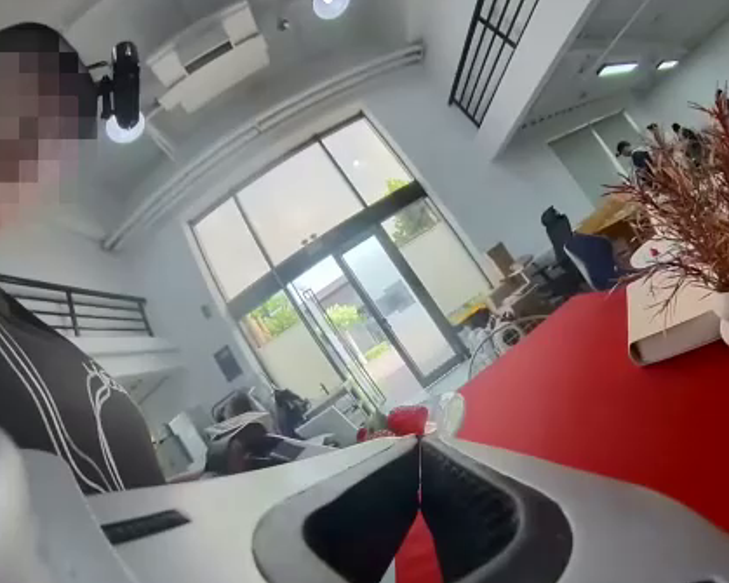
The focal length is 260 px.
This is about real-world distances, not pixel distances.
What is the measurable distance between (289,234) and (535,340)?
3.836 metres

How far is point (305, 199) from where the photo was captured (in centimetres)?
401.7

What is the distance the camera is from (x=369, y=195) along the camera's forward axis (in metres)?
3.905

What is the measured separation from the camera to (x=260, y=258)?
3.922 meters

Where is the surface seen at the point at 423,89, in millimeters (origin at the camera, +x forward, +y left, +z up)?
(3768, -825, 3390)

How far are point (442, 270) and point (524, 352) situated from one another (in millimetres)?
3193

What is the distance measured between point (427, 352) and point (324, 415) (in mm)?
1623

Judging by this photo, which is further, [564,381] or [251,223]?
[251,223]

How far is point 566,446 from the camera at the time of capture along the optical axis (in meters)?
0.225

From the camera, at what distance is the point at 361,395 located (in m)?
3.429

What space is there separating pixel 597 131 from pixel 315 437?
6913 millimetres

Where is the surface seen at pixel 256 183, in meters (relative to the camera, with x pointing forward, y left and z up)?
(4.156, 1.781, 1.735)

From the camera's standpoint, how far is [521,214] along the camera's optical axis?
3.306 m

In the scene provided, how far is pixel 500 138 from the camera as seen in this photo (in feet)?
10.053

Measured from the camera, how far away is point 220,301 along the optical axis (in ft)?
12.205

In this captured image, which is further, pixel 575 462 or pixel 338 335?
pixel 338 335
